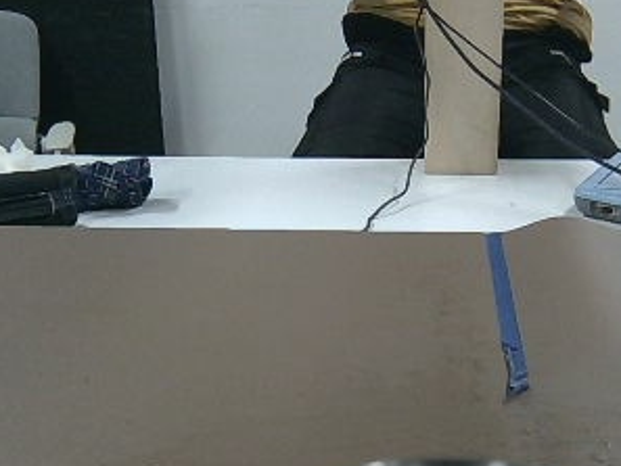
Q1. The surface at [122, 339] — depth?
A1. The camera is 49.6 cm from the surface at [122, 339].

Q2. How far from the camera would you say the surface at [195, 416] is?
A2. Close to 41.3 cm.

Q3. How far from the camera would you say the surface at [435, 164] is?
A3. 125.9 cm.

Q4. How far into the scene is the surface at [51, 67], counting from the camera?
A4. Around 244.3 cm.

